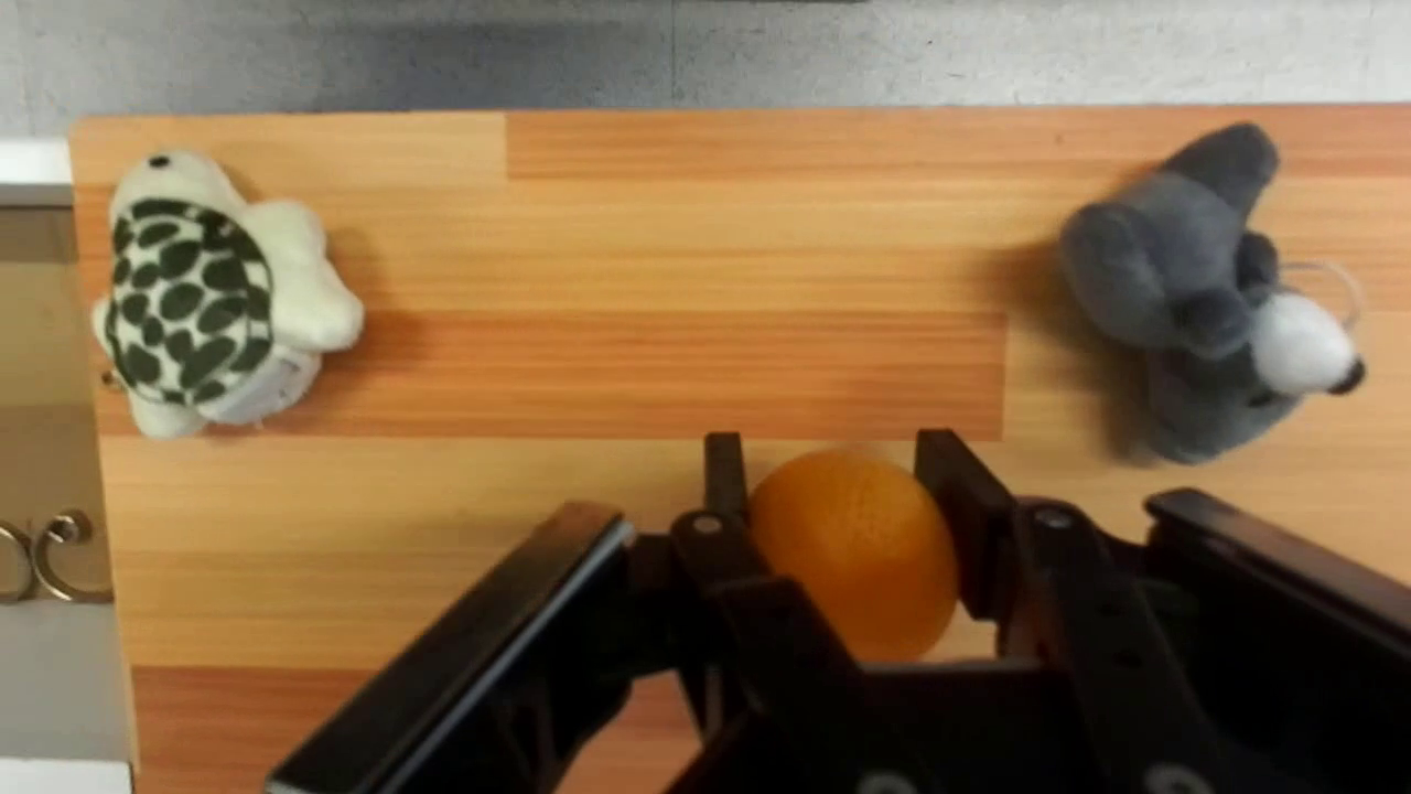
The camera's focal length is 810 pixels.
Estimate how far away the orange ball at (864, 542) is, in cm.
14.7
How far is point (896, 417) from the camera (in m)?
0.197
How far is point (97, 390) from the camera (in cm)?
20.5
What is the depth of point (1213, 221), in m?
0.153
